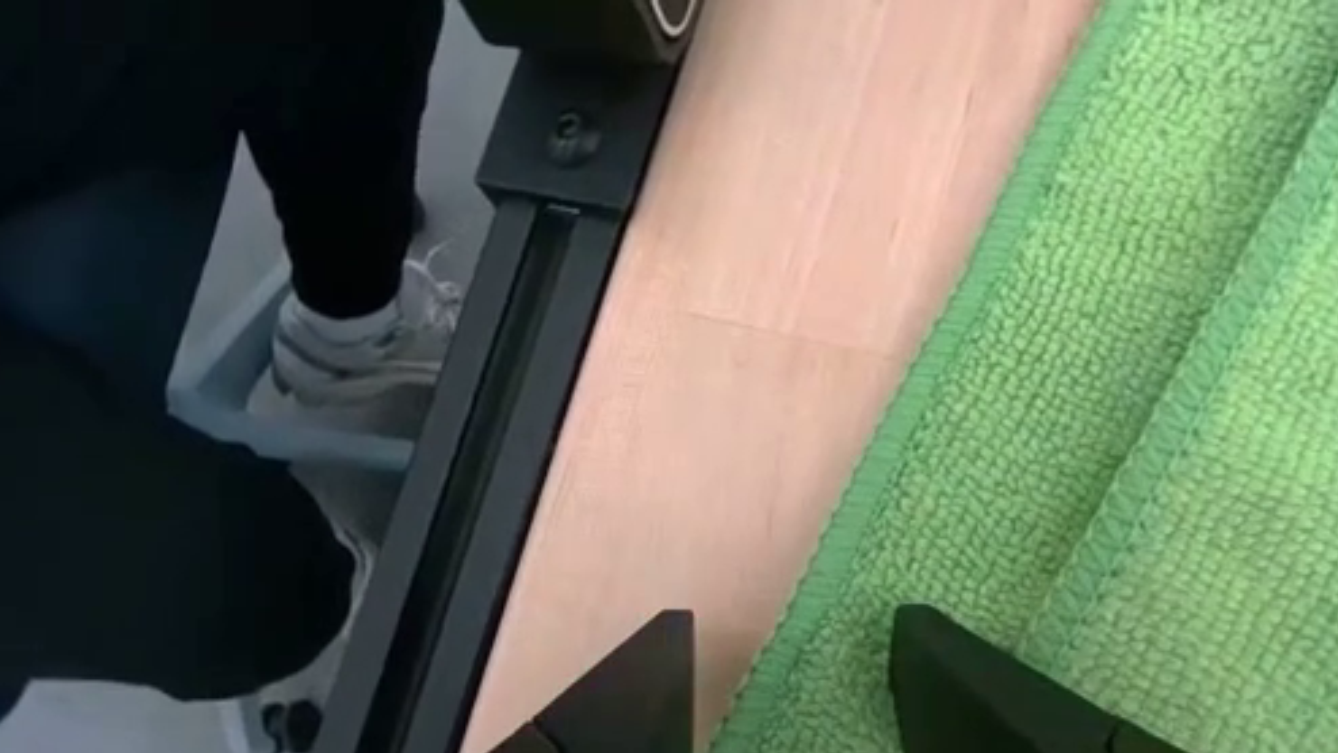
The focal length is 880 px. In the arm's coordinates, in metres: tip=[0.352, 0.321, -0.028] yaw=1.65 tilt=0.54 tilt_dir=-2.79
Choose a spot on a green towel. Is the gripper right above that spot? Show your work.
Green towel: at (1317, 586)
Going straight down, the gripper lands at: (808, 644)
Error right in the image ~ 0.058 m
Error up in the image ~ 0.007 m
Image right, in the arm's axes = (cos(yaw), sin(yaw)) = (cos(1.65), sin(1.65)) = (-0.079, 0.997)
Image up, in the arm's axes = (-sin(yaw), cos(yaw)) = (-0.997, -0.079)
Move = error right * image right + error up * image up = 0.058 * (-0.079, 0.997) + 0.007 * (-0.997, -0.079) = (-0.012, 0.057) m
Goal = tip + move = (0.352, 0.321) + (-0.012, 0.057) = (0.340, 0.378) m
Length of the move = sqrt((-0.012)**2 + 0.057**2) = 0.058 m
Lined up (within 0.02 m)? 0.058 >= 0.02, so no
